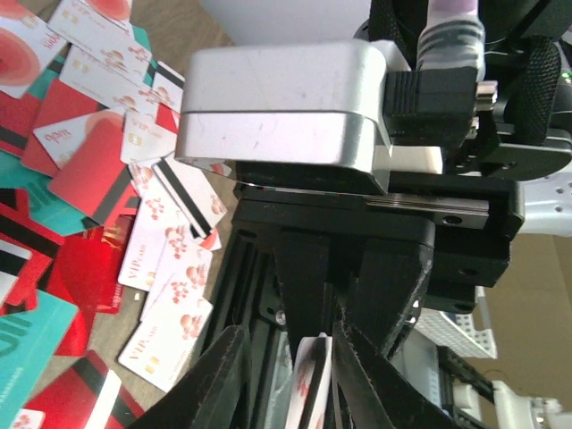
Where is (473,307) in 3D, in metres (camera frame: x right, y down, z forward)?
(0.075, 0.037, 0.142)

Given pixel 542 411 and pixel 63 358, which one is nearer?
pixel 63 358

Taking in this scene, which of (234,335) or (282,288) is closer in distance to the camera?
(234,335)

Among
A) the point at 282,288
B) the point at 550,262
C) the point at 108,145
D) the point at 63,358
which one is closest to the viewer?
the point at 282,288

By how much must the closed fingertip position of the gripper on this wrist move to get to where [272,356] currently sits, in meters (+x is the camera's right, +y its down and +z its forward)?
(-0.020, 0.116, 0.284)

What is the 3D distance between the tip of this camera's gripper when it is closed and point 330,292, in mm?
24

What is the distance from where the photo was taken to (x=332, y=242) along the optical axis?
11.8 centimetres

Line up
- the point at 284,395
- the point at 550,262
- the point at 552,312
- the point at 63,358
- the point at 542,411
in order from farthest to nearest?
the point at 550,262 > the point at 552,312 > the point at 542,411 > the point at 284,395 > the point at 63,358

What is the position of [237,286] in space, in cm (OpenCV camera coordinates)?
(-5.6, 7.4, 37.5)

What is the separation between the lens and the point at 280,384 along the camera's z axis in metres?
0.37

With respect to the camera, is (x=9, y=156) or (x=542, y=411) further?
(x=542, y=411)

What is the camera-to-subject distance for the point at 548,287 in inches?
95.20

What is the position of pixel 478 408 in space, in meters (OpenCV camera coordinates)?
(0.415, 0.420, 0.760)

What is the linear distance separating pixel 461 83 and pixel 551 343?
2.86 m

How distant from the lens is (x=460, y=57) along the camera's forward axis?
6.5cm

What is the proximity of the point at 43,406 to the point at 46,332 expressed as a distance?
1.80 inches

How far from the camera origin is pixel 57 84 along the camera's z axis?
0.29 m

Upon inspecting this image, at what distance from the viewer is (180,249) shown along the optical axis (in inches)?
13.06

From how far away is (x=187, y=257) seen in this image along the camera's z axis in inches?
13.18

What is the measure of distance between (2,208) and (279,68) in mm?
258

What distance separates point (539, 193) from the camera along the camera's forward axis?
1.093ft

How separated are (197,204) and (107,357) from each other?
0.532ft

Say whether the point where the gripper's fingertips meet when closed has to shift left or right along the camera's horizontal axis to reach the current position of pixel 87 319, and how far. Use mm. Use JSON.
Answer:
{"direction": "left", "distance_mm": 150}

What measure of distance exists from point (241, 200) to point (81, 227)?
0.20 m

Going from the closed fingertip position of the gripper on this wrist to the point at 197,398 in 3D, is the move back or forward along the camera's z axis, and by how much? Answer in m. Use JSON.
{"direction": "back", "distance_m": 0.038}

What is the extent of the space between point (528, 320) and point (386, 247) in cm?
280.6

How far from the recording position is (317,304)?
0.11 meters
